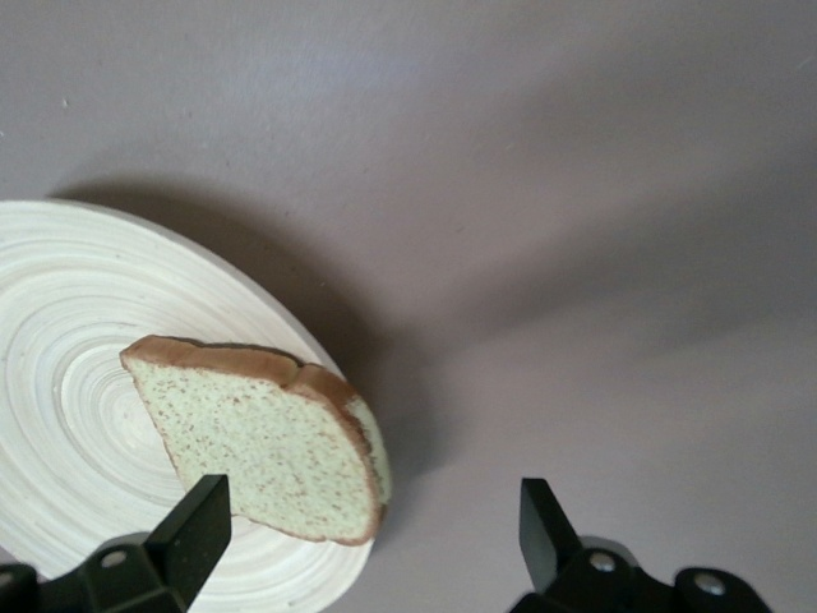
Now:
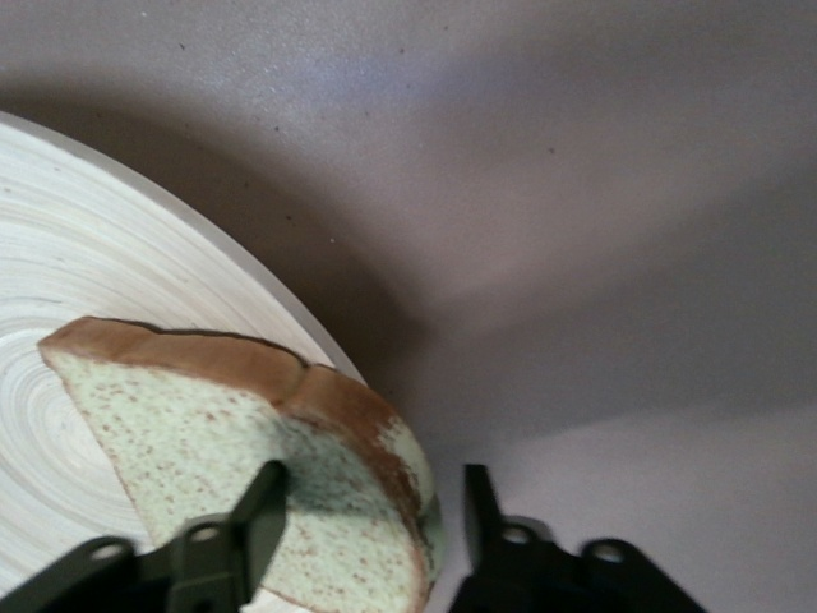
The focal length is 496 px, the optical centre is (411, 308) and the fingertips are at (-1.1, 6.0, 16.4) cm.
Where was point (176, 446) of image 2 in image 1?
[211, 423]
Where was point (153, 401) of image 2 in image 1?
[197, 392]
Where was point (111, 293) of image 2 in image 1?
[174, 319]
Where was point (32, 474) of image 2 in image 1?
[97, 453]
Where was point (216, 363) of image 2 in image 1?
[242, 364]
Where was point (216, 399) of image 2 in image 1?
[242, 387]
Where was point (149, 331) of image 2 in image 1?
[194, 346]
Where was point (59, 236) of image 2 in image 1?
[143, 283]
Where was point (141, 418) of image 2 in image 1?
[187, 404]
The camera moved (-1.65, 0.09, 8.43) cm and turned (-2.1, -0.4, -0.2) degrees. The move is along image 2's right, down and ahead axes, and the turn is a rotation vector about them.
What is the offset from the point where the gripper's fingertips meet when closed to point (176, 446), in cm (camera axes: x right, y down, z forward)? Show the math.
In image 1: (211, 423)
Lens distortion: small
Corrected for the turn = (211, 423) rotated by (2.1, 0.4, 0.2) degrees = (216, 403)
Disparity in y = 403 - 446 = -43 px
Pixels from centre = 403 - 308 = 95 px
Depth = (focal length · move down - pixels from centre · move ahead) / disparity = (496 · 0.09 - 95 · 8.43) / (-43) = (44.64 - 800.85) / (-43) = -756.21 / (-43) = 17.6 cm
Right of the camera = (x - centre x) · depth / focal length = (176 - 411) · 17.6 / 496 = -8.3 cm
Down from the camera = (y - centre y) · depth / focal length = (446 - 308) · 17.6 / 496 = 4.9 cm
From the fingertips = (right, down, depth) - fingertips = (-8.3, 4.9, 17.6) - (-1.1, 6.0, 16.4) = (-7.2, -1.1, 1.2) cm
Between the fingers? no
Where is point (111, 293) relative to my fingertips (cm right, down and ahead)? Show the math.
In image 1: (174, 319)
Lens distortion: small
Corrected for the turn = (174, 319) rotated by (2.1, 0.4, 0.2) degrees = (178, 300)
Disparity in x = 178 - 111 = 67 px
Pixels from centre = 178 - 411 = -233 px
Depth = (focal length · move right - pixels from centre · move ahead) / disparity = (496 · (-1.65) - (-233) · 8.43) / 67 = (-818.4 - (-1964.19)) / 67 = 1145.79 / 67 = 17.1 cm
Right of the camera = (x - centre x) · depth / focal length = (111 - 411) · 17.1 / 496 = -10.3 cm
Down from the camera = (y - centre y) · depth / focal length = (293 - 308) · 17.1 / 496 = -0.5 cm
From the fingertips = (right, down, depth) - fingertips = (-10.3, -0.5, 17.1) - (-1.1, 6.0, 16.4) = (-9.2, -6.5, 0.7) cm
Between the fingers? no
